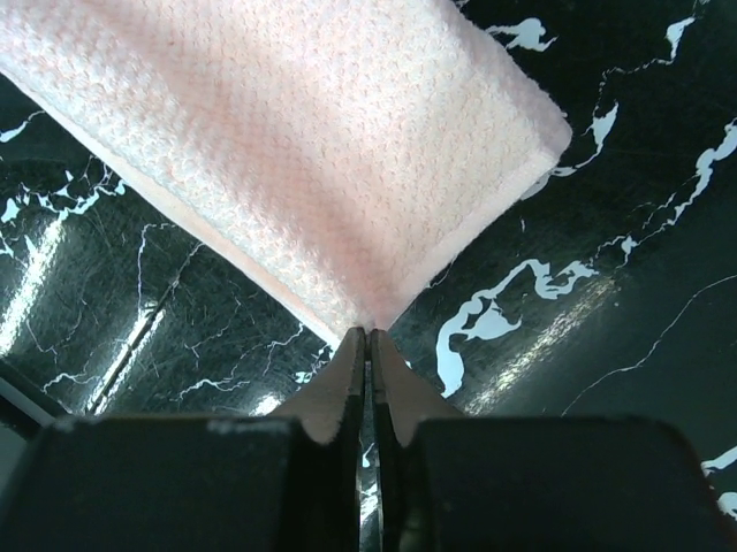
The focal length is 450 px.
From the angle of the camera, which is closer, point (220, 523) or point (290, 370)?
point (220, 523)

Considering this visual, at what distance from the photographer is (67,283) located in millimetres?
227

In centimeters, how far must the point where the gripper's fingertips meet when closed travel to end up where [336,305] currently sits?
1.5

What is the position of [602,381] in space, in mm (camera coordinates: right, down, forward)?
(97, 42, 188)

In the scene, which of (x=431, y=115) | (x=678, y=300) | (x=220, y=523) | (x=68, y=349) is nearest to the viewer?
(x=220, y=523)

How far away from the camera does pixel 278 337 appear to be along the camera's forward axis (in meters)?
0.212

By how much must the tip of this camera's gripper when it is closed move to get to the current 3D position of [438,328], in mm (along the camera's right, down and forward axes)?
(30, 1, 46)

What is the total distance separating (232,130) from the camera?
0.151 meters

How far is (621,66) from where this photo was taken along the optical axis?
152mm

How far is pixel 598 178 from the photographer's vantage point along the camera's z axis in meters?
0.164

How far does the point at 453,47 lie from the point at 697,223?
0.359 feet

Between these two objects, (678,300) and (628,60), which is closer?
(628,60)

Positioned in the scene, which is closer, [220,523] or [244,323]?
[220,523]

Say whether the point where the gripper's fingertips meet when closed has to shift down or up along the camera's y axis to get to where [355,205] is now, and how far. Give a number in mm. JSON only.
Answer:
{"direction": "up", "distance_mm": 46}

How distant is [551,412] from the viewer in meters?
0.197

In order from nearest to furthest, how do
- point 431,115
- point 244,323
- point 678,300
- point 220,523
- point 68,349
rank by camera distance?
point 220,523
point 431,115
point 678,300
point 244,323
point 68,349

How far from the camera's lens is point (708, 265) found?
16.6 cm

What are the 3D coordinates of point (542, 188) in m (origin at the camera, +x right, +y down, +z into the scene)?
(0.064, -0.035, 0.169)

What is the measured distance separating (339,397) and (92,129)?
0.126m

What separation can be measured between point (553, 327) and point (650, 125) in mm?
82

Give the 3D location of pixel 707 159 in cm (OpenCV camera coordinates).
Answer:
(11.7, -4.2, 15.5)

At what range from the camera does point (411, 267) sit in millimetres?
157

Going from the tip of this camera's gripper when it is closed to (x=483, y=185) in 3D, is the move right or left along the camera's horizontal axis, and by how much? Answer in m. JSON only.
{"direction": "right", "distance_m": 0.037}

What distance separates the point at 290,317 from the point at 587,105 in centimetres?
14.7

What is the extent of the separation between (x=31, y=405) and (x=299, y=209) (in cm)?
22.7

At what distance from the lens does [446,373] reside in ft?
0.659

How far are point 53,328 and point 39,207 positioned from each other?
0.215 ft
